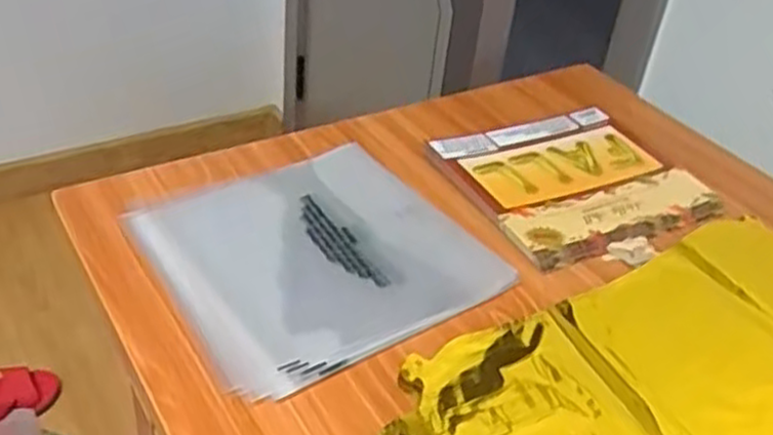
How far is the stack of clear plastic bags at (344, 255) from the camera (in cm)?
56.0
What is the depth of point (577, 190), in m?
0.651
